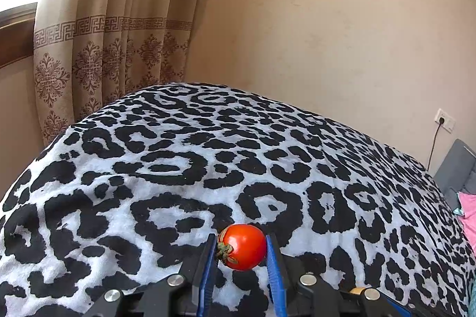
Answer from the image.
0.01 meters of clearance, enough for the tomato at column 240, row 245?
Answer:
no
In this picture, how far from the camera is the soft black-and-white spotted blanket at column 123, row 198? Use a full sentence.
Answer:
In camera coordinates, the soft black-and-white spotted blanket has a depth of 0.171 meters.
